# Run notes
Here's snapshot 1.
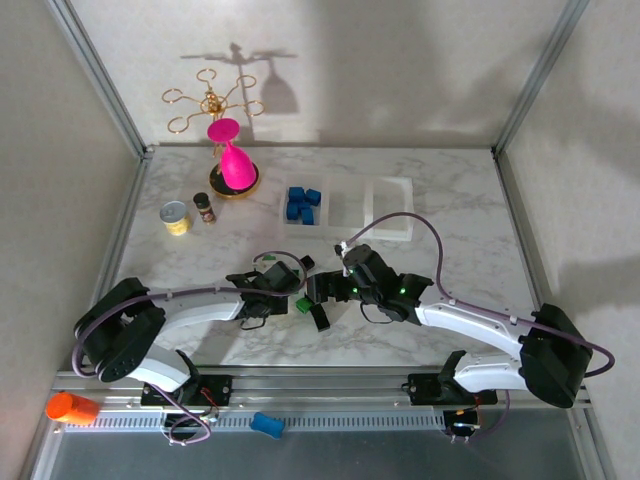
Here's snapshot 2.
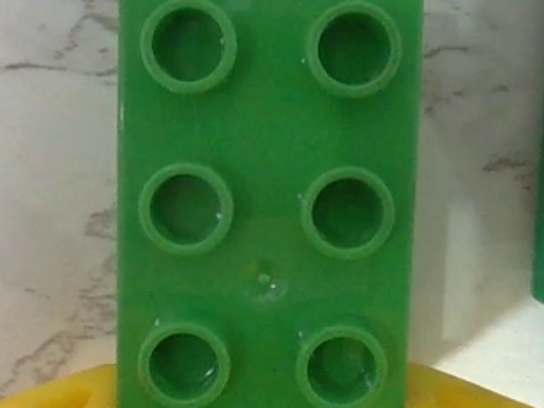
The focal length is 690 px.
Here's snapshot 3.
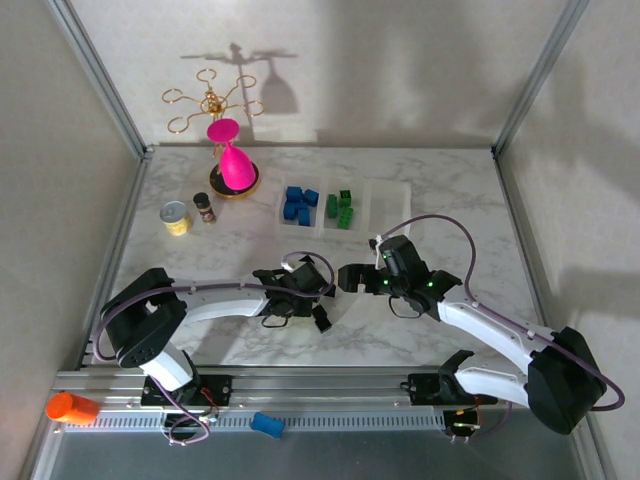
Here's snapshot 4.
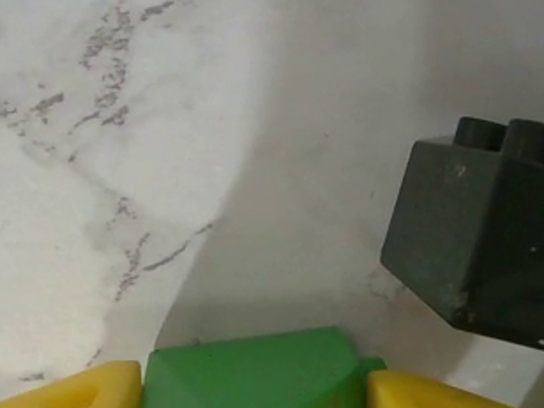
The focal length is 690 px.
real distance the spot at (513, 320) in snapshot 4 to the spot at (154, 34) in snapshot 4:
60mm
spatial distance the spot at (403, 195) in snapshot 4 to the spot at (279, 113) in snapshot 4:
21mm
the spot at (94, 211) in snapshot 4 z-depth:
99mm
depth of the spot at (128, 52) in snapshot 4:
96mm
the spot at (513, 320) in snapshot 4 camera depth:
73mm
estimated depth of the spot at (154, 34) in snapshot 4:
96mm
